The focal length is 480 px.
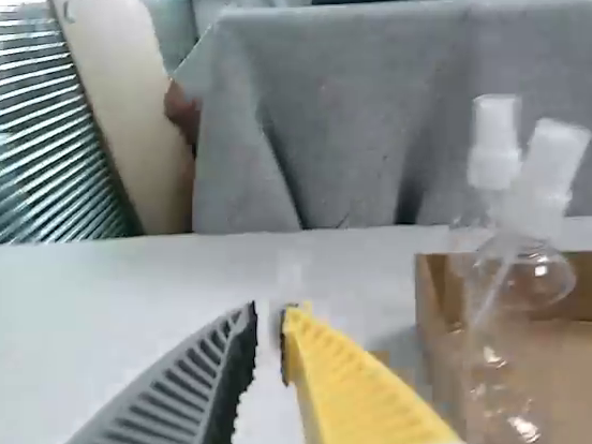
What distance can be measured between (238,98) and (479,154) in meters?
0.267

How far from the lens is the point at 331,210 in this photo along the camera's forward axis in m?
0.470

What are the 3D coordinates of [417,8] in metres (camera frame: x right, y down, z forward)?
(0.093, -0.164, 0.369)

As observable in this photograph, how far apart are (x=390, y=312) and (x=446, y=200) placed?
0.523 ft

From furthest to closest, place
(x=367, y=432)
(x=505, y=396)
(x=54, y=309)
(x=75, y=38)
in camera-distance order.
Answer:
(x=75, y=38) → (x=54, y=309) → (x=505, y=396) → (x=367, y=432)

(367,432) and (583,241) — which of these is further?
(583,241)

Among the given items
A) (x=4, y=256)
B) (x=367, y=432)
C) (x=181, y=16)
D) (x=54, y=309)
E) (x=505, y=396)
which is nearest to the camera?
(x=367, y=432)

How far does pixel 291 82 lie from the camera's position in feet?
1.365

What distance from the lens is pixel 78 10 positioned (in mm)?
977

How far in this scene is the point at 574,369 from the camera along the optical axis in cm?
26.0

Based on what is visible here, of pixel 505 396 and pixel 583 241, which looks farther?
pixel 583 241

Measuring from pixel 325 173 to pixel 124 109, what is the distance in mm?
820

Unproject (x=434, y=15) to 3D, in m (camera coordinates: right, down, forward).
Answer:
(0.106, -0.158, 0.369)

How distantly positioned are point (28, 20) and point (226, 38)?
757 mm

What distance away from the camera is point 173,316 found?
347 mm

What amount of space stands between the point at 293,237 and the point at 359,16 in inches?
7.66

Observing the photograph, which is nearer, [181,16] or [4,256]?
[4,256]

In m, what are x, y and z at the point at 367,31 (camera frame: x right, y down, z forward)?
(0.057, -0.151, 0.384)

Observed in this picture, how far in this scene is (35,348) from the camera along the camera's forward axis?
0.330 m

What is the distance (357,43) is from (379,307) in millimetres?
210

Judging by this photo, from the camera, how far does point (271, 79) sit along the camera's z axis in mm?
419

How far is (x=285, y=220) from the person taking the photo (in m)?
0.473

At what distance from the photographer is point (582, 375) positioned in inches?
10.05
